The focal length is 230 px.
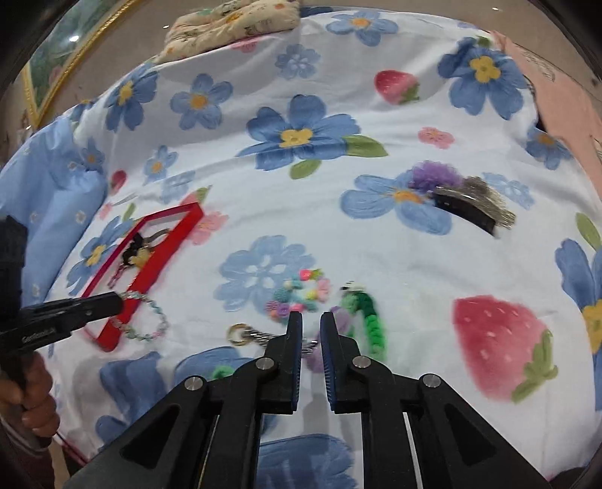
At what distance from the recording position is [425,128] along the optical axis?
39.8 centimetres

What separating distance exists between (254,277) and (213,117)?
49.5 cm

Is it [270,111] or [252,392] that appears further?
[270,111]

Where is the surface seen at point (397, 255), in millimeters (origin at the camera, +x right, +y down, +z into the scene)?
(91, -3, 218)

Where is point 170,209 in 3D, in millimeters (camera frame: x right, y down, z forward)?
(-273, -100, 405)

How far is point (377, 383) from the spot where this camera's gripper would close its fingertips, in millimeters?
67

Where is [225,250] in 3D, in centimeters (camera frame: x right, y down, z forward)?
(-10.4, -1.0, 29.1)

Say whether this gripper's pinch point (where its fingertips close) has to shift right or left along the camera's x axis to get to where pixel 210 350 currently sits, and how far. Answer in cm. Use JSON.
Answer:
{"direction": "left", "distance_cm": 8.6}

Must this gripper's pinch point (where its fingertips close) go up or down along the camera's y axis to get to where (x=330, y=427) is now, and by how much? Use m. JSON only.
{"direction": "down", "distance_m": 0.076}

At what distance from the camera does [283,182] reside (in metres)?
0.369

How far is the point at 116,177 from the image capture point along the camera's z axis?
59.9cm

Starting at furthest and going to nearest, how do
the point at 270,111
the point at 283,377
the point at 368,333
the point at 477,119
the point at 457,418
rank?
1. the point at 270,111
2. the point at 477,119
3. the point at 368,333
4. the point at 283,377
5. the point at 457,418

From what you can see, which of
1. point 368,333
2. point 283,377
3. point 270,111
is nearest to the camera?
point 283,377

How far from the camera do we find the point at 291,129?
19.32 inches

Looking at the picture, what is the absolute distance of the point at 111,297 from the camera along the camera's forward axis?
5.99 inches

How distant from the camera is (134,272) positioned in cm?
33.1

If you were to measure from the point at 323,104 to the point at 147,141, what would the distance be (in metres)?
0.531

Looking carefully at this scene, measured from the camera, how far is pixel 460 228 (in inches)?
8.44

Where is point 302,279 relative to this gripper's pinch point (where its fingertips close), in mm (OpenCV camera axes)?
(-4, -16, 100)

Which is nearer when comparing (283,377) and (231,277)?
(283,377)

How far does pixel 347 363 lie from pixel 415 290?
0.443 ft

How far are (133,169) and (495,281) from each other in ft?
3.052

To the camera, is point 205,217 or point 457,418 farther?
point 205,217

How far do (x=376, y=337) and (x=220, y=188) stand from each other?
15.45 inches

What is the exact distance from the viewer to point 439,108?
0.392 meters

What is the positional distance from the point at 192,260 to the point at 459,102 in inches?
25.20

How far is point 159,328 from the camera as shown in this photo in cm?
22.0
